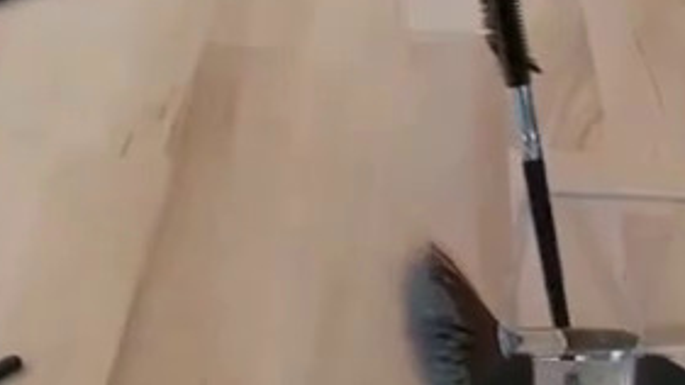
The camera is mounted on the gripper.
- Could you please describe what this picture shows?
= It is a slightly blurry close view of a pale wooden surface, with a dark-handled spoolie brush and a dark, bristly brush head with silvery metal parts on the right.
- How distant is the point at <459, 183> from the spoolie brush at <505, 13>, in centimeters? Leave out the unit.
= 13.9
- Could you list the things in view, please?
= I can see a spoolie brush, a dark bristly brush head, some silvery metal and black parts, a small black tip at the lower left, and a pale wooden surface.
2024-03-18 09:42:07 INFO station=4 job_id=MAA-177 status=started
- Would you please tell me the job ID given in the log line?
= The job ID is MAA-177.
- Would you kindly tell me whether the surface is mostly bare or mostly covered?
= Mostly bare
